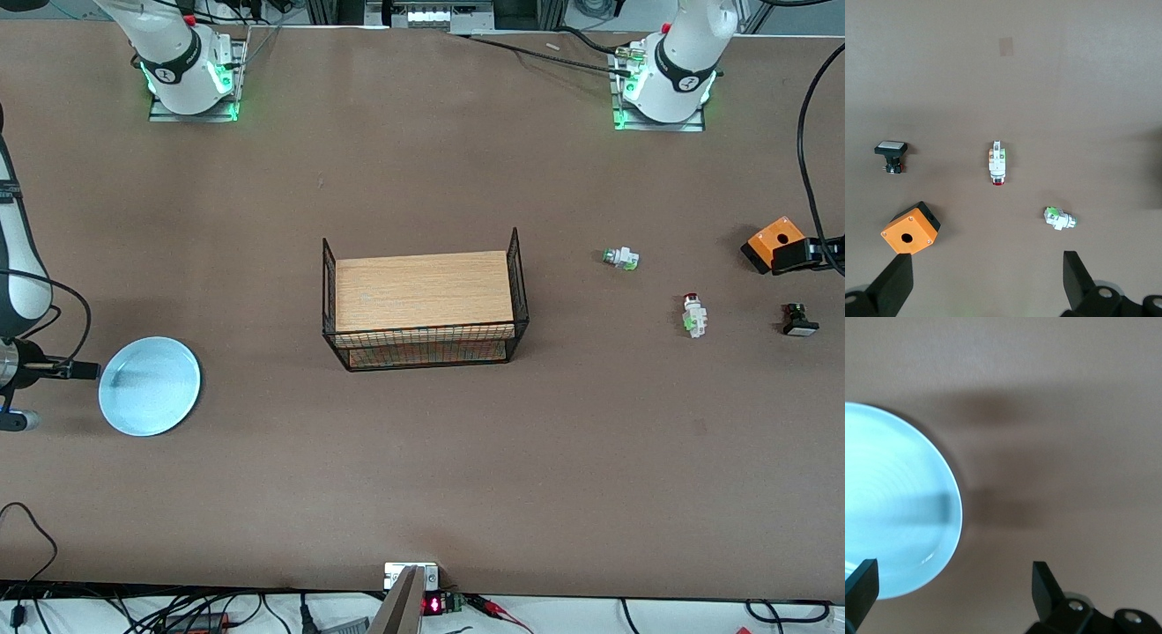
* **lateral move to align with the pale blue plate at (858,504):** 9.6 cm left
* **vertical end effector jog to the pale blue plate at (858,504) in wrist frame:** 2.0 cm up
